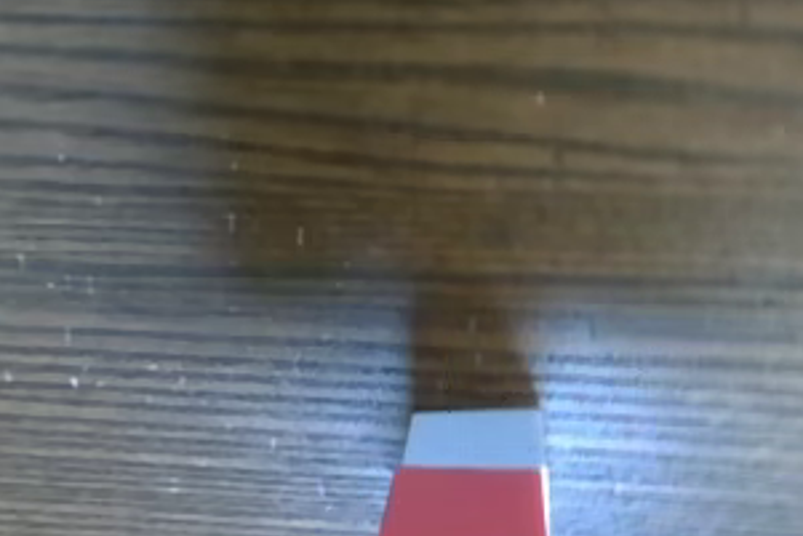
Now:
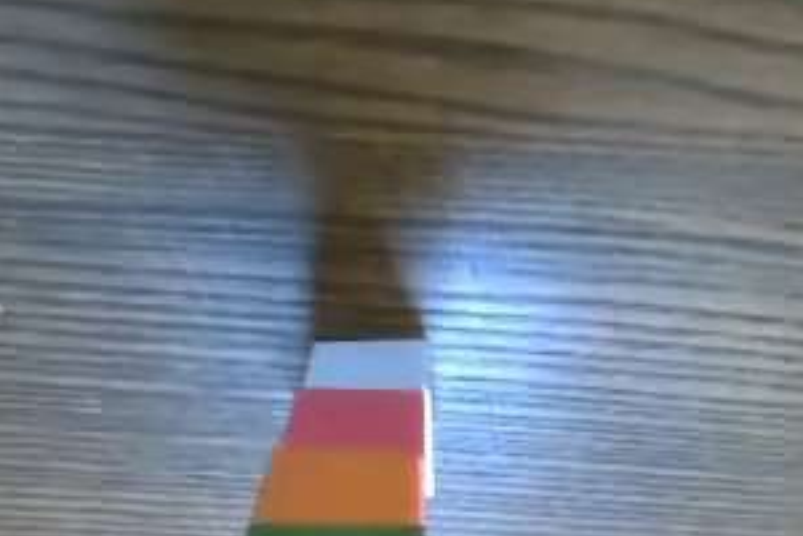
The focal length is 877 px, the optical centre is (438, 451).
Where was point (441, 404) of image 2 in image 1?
[556, 481]
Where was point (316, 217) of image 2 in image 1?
[416, 275]
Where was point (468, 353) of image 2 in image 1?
[586, 423]
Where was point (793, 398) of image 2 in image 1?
out of view
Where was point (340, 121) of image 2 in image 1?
[443, 168]
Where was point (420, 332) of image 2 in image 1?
[533, 400]
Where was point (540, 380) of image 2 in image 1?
[670, 452]
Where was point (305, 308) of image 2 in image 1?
[404, 375]
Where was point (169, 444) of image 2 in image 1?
[255, 526]
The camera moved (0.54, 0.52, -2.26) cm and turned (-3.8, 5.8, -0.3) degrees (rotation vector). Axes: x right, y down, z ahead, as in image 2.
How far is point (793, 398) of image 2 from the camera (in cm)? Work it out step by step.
Match in image 1: out of view, so can't triangulate
Estimated depth ≈ 20.6 cm
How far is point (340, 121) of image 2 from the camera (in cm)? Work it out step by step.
Match in image 1: (443, 168)
Lens distortion: small
Corrected for the turn = (443, 168) rotated by (3.8, -5.8, 0.3) degrees = (355, 101)
Parallax in y = 101 − 121 = -20 px
Pixels from centre = 101 − 451 = -350 px
Depth = (focal length × move down − pixels from centre × move ahead) ÷ parallax = (877 × 0.52 − (-350) × (-2.26)) ÷ (-20) = (456.04 − 791) ÷ (-20) = -334.96 ÷ (-20) = 16.7 cm
